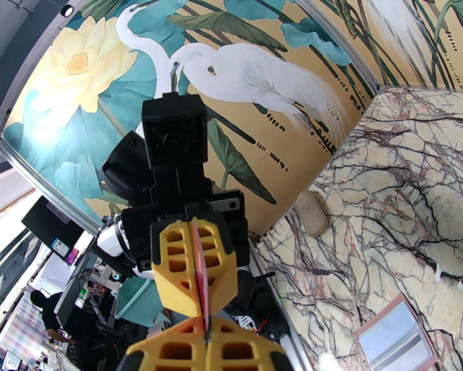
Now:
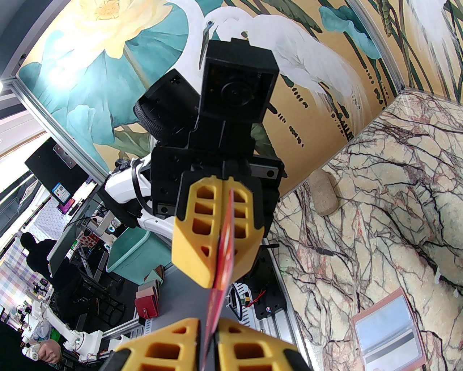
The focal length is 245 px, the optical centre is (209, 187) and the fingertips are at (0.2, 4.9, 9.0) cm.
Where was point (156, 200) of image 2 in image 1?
[137, 257]
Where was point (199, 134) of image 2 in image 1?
[159, 188]
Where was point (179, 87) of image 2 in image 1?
[137, 148]
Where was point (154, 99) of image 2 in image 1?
[116, 164]
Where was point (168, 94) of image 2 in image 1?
[129, 156]
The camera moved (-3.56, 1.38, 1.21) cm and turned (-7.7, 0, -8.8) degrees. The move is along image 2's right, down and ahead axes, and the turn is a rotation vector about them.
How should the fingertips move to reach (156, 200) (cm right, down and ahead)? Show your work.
Match in image 1: (137, 257)
Lens distortion: too large to triangulate
Depth by eye ≈ 19.6 cm
Right of the camera = (x − centre x) × depth ÷ focal length = (156 − 209) × 19.6 ÷ 245 = -4.2 cm
Down from the camera = (y − centre y) × depth ÷ focal length = (200 − 187) × 19.6 ÷ 245 = 1.0 cm
Offset = (right, down, depth) − fingertips = (-4.2, 1.0, 19.6) − (0.2, 4.9, 9.0) = (-4.4, -3.9, 10.6) cm
Would closing now pinch that exact spot? no
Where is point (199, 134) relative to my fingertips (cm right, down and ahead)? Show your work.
Match in image 1: (159, 188)
Lens distortion: small
Without the rotation = (159, 188) rotated by (7.7, 0, 8.8) degrees = (161, 147)
Shift in x = 161 − 199 = -38 px
Pixels from centre = 161 − 209 = -48 px
Depth = (focal length × move right − pixels from centre × move ahead) ÷ shift = (245 × (-3.56) − (-48) × 1.21) ÷ (-38) = (-872.2 − (-58.08)) ÷ (-38) = -814.12 ÷ (-38) = 21.4 cm
Right of the camera = (x − centre x) × depth ÷ focal length = (199 − 209) × 21.4 ÷ 245 = -0.9 cm
Down from the camera = (y − centre y) × depth ÷ focal length = (134 − 187) × 21.4 ÷ 245 = -4.6 cm
Offset = (right, down, depth) − fingertips = (-0.9, -4.6, 21.4) − (0.2, 4.9, 9.0) = (-1.1, -9.5, 12.4) cm
Would closing now pinch that exact spot? no
